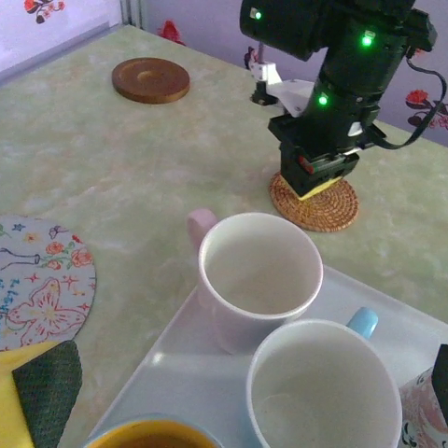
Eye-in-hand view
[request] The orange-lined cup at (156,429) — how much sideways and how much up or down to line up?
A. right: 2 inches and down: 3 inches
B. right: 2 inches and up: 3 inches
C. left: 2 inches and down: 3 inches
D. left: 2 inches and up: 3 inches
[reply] C. left: 2 inches and down: 3 inches
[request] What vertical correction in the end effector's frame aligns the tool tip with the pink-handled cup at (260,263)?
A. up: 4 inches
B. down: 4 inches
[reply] B. down: 4 inches
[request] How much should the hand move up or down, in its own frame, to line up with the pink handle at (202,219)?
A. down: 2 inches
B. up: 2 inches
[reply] A. down: 2 inches
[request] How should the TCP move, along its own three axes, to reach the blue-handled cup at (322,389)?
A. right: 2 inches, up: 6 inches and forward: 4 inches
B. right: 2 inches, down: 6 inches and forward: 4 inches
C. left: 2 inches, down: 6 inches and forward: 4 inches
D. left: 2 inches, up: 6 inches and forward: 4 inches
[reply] B. right: 2 inches, down: 6 inches and forward: 4 inches
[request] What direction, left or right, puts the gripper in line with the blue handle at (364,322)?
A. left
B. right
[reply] B. right
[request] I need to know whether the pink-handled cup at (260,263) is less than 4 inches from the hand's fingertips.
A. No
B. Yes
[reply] A. No
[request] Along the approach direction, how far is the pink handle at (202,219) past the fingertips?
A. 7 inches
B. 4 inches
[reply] A. 7 inches
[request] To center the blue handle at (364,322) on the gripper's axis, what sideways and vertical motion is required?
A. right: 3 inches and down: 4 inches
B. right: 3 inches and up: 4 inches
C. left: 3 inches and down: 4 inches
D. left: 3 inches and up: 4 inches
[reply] A. right: 3 inches and down: 4 inches
